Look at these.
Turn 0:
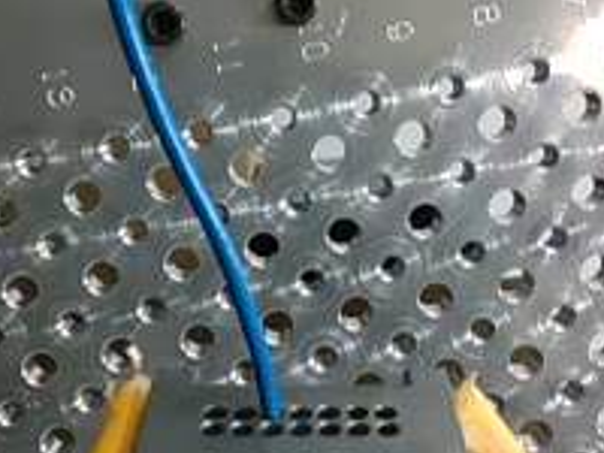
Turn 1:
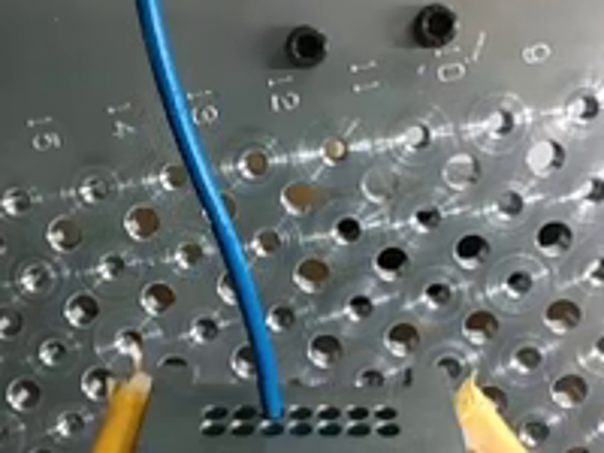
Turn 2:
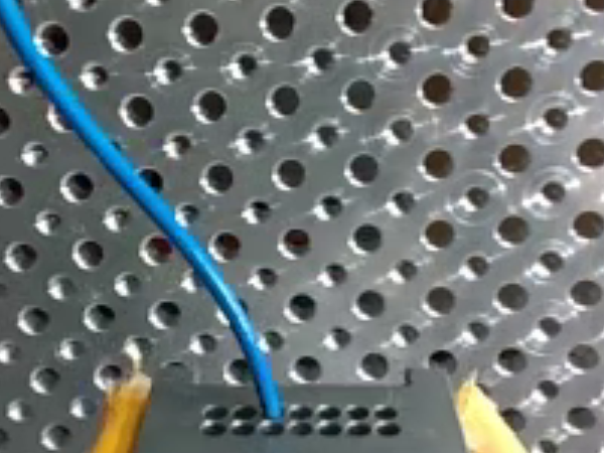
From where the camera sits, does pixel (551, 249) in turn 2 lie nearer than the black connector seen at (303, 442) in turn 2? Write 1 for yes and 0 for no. 0
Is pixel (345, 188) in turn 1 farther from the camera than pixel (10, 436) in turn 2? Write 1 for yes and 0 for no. 0
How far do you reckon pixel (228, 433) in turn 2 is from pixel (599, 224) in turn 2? About 7 inches
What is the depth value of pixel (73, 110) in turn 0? About 8 inches
